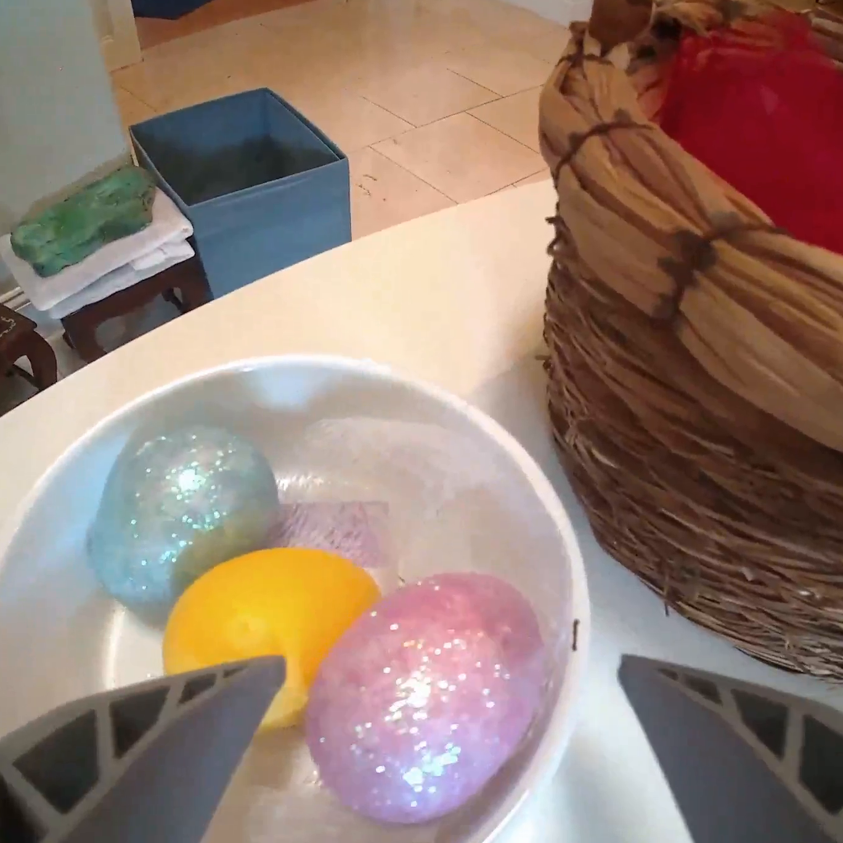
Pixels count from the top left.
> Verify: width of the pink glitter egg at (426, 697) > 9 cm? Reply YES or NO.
NO
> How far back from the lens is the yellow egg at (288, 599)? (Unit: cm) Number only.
12.6
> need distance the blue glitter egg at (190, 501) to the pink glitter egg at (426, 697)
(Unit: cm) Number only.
7.4
